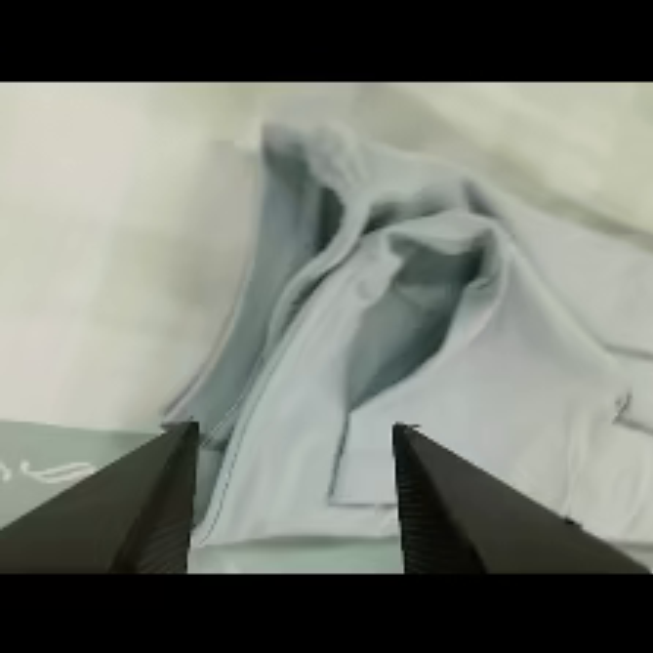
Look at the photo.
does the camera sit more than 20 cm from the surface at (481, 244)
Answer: yes
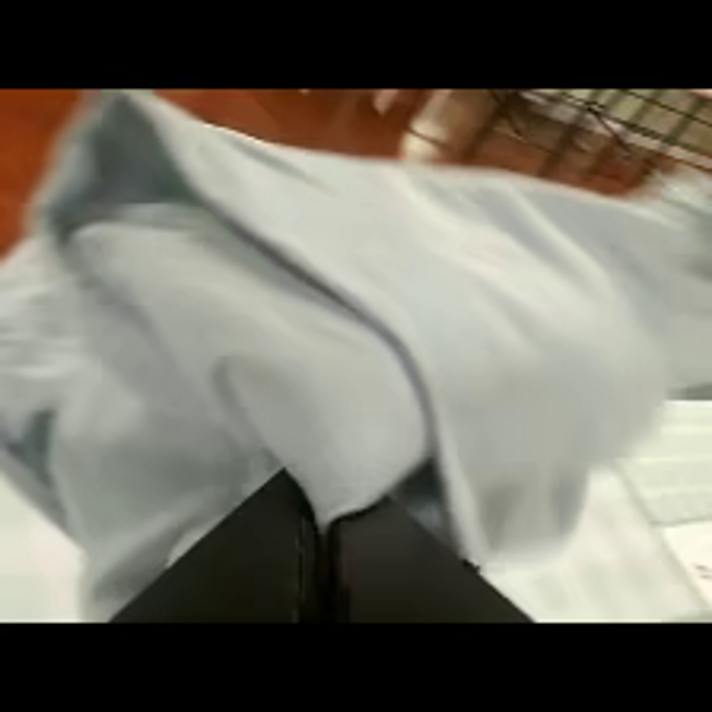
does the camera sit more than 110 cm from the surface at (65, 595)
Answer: no
